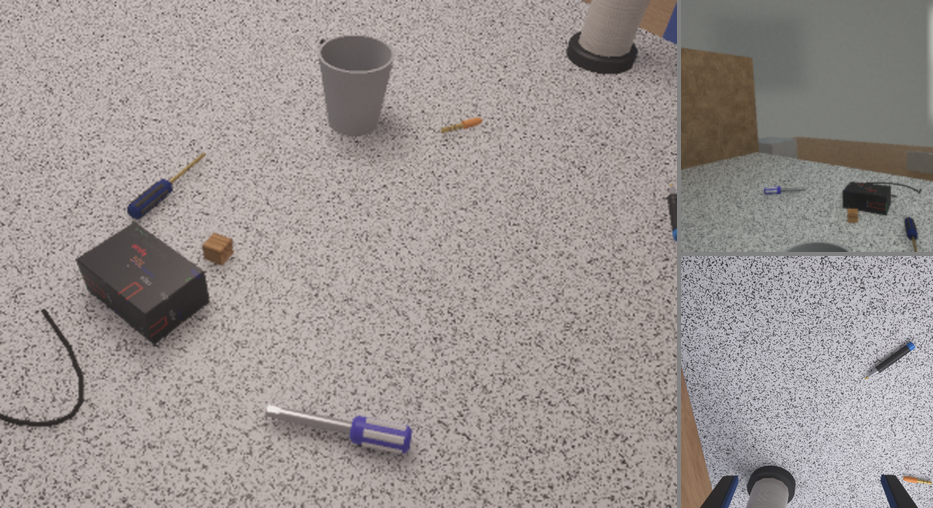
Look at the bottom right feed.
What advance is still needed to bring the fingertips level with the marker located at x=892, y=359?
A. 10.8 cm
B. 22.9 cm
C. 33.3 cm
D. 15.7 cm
B.
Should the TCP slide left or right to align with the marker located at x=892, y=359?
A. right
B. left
A.
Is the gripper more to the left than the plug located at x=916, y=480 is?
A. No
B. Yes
B.
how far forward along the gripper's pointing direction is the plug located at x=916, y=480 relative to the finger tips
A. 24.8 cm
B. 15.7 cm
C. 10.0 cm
A.
